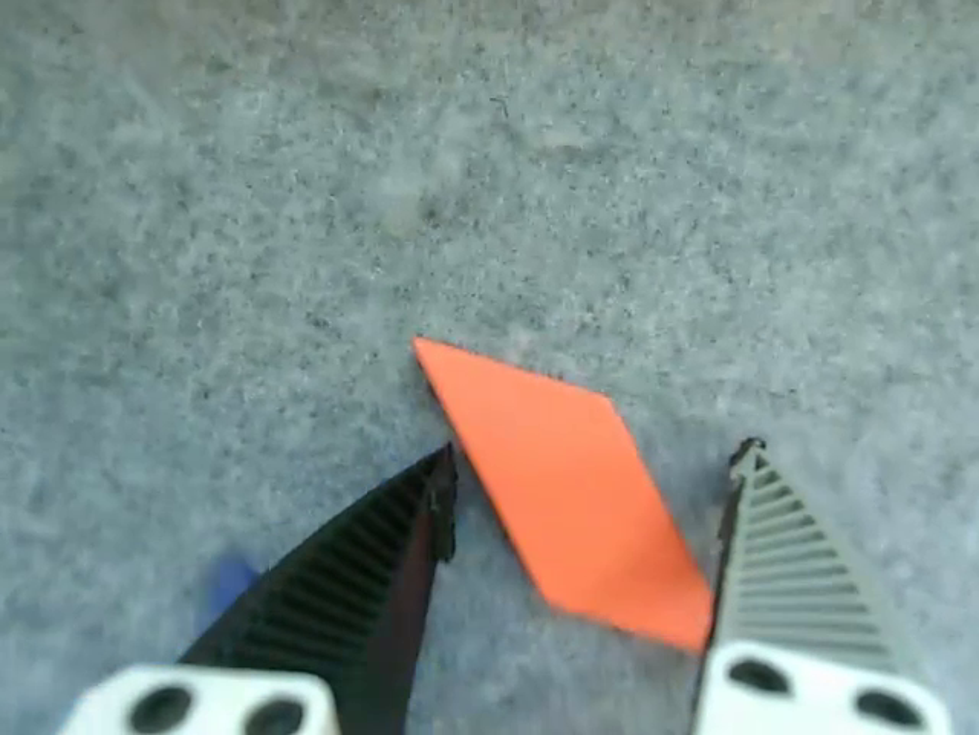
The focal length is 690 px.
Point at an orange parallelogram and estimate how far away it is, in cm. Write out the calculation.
Location: (548, 444)
Opposite edges: (504, 522), (638, 453)
Apparent span = √((638 − 504)² + (522 − 453)²) = 151 px
Real span ≈ 2.6 cm
Distance from the camera = focal length × real span / apparent span = 690 × 2.6 / 151 = 11.9 cm
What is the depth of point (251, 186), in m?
0.125
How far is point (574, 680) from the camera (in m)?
0.117
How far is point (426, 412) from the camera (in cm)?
12.2
